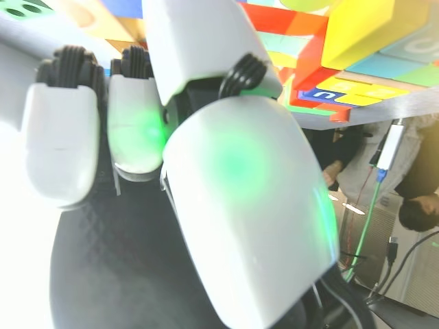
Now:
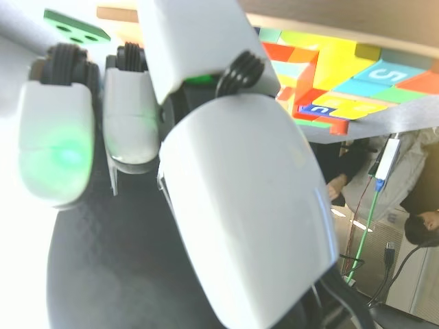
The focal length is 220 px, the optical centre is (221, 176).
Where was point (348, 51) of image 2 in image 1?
[380, 10]
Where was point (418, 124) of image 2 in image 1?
[426, 109]
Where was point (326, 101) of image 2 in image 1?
[334, 84]
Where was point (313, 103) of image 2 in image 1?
[317, 87]
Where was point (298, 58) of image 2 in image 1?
[300, 29]
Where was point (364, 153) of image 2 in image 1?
[359, 137]
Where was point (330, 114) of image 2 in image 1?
[336, 101]
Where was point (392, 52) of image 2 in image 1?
out of view
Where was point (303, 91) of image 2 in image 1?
[305, 73]
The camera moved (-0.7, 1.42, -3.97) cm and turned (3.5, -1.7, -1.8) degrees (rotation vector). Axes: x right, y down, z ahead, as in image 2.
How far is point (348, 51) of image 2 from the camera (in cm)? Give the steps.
Same point in image 1: (380, 10)
Lens distortion: too large to triangulate
Depth by eye: about 12.1 cm
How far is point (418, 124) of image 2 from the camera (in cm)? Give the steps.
Same point in image 1: (426, 109)
Lens distortion: too large to triangulate
Depth by eye: about 33.6 cm
